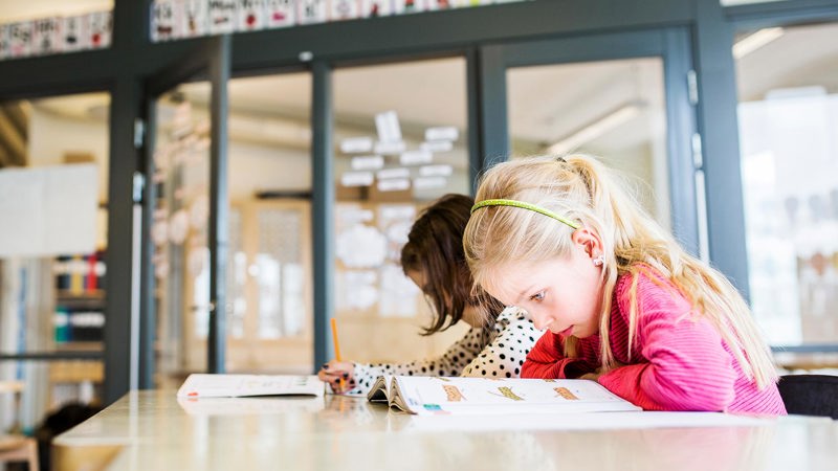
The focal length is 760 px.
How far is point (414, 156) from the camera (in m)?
3.12
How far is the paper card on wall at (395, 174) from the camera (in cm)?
312.1
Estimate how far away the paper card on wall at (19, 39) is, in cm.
346.3
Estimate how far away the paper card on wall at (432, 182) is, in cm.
308.6
